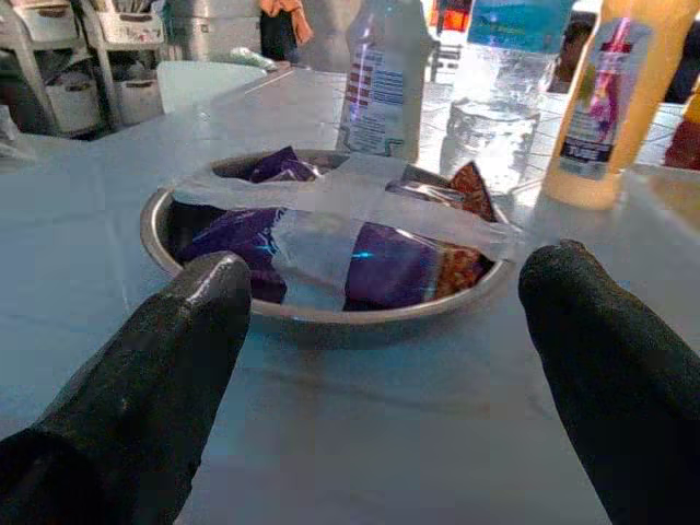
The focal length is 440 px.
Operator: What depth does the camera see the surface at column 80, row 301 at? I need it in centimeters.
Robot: The camera is 18.1 centimeters from the surface at column 80, row 301.
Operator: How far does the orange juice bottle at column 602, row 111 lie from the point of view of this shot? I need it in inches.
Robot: Estimated at 11.4 inches.
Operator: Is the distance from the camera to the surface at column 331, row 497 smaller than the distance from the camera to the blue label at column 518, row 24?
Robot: Yes
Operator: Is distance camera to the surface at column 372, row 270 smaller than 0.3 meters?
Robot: Yes
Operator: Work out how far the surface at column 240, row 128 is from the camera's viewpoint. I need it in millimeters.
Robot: The depth is 437 millimeters.
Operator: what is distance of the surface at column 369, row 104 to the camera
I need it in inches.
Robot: Maybe 11.0 inches.
